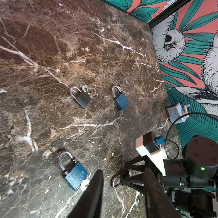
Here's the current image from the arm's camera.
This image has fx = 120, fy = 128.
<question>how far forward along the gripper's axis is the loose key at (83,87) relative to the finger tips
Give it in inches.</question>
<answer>9.0 inches</answer>
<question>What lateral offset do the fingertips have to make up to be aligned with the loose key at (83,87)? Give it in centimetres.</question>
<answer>left by 9.2 centimetres</answer>
